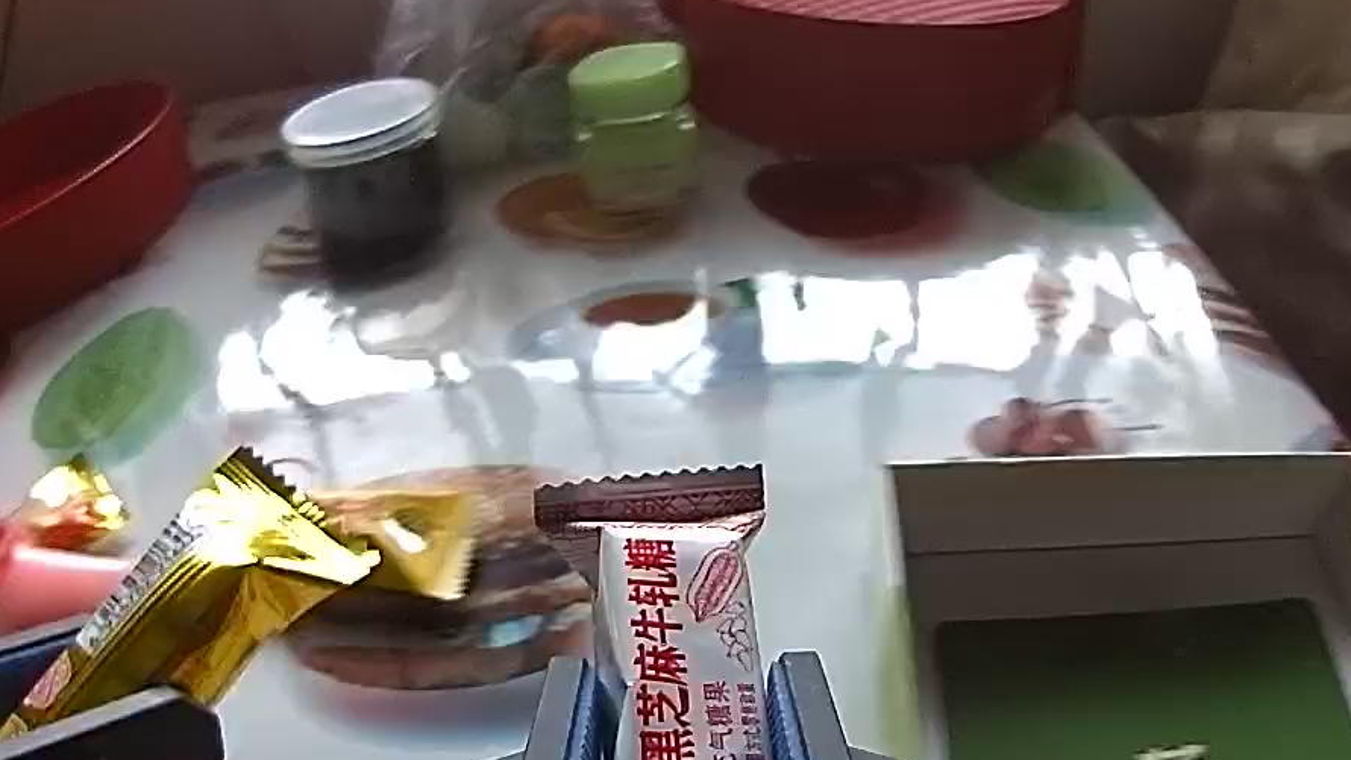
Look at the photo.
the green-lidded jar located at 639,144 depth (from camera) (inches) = 15.0
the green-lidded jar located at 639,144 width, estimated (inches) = 2.0
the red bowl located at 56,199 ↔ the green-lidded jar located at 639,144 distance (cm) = 27.8
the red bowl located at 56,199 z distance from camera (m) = 0.361
